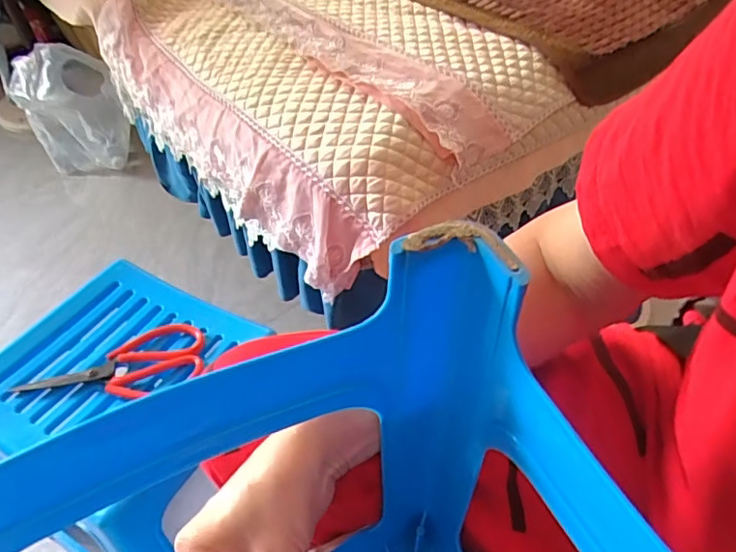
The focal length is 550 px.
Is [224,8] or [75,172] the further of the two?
[75,172]

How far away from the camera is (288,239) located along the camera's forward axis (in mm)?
765

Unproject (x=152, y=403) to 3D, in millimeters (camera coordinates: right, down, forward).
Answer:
(-101, 59, 260)

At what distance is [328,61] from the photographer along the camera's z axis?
0.829m

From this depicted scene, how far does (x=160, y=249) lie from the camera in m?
1.267

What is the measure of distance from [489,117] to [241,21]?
0.507m

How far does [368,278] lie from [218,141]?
1.031 ft

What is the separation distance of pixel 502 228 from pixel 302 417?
26.82 inches

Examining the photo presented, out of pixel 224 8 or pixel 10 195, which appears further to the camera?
pixel 10 195

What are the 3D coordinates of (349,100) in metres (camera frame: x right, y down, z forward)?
(-0.026, -0.246, 0.767)

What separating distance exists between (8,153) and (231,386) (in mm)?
1638

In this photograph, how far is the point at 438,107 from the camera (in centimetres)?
75.4

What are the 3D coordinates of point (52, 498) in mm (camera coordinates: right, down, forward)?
(-145, 102, 257)

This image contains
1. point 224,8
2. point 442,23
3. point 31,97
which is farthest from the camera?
point 31,97

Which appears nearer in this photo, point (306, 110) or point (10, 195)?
point (306, 110)

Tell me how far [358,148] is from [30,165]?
120.8 cm

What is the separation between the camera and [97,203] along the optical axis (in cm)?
141.4

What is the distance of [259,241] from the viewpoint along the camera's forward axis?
833mm

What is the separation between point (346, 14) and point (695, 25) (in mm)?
632

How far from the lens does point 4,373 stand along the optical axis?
0.624 metres

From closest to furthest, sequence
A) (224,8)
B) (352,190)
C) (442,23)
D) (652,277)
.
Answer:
(652,277) → (352,190) → (442,23) → (224,8)

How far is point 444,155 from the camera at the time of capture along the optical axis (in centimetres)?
72.8

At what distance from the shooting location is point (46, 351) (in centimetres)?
64.9
